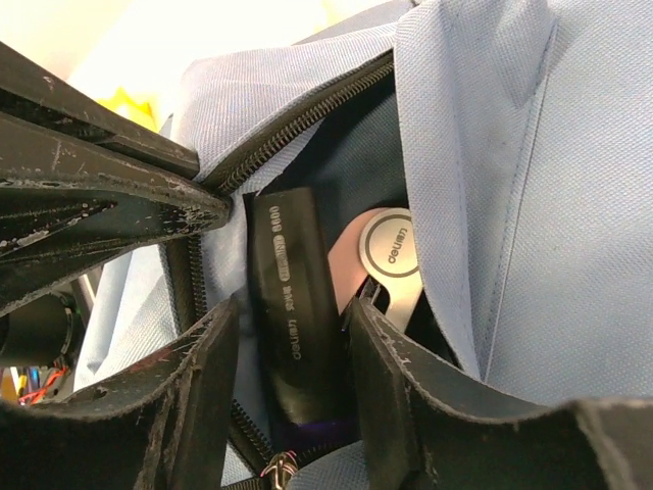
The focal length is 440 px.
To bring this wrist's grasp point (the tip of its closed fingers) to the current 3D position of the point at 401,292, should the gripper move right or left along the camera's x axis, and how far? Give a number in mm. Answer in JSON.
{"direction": "right", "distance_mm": 35}

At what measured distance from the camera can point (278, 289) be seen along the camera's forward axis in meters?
0.138

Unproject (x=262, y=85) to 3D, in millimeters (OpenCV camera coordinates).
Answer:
(-25, -61, 168)

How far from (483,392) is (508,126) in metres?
0.116

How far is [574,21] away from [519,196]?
0.064m

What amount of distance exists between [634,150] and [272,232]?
119 mm

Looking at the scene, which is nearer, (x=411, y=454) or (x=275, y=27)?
(x=411, y=454)

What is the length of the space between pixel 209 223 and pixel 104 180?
0.126 ft

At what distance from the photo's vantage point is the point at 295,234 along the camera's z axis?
139 mm

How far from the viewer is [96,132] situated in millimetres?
98

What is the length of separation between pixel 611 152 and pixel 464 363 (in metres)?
0.087

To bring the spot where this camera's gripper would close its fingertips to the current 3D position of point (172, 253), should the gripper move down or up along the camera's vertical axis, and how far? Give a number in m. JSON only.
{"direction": "up", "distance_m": 0.019}

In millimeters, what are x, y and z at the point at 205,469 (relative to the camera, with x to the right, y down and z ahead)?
(-27, 50, 96)

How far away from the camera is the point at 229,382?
0.124 meters

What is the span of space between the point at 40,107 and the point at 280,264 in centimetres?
7.5

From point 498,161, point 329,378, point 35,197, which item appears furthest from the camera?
point 498,161

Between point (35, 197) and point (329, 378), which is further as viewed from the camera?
point (329, 378)

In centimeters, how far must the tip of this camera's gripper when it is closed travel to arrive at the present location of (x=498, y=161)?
8.9

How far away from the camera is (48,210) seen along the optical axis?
0.098 m

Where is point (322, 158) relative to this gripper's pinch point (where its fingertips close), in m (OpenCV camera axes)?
(0.009, -0.054, 0.017)

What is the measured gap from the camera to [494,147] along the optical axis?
0.525 feet

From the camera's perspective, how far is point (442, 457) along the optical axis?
0.188ft

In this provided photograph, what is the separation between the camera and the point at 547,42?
15.7 centimetres

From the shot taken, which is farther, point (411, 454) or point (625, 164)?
point (625, 164)

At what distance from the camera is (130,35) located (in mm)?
434

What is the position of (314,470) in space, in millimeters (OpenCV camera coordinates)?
(-3, 64, 124)

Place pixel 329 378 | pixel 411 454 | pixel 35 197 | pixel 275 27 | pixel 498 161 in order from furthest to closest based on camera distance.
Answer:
pixel 275 27 → pixel 498 161 → pixel 329 378 → pixel 35 197 → pixel 411 454
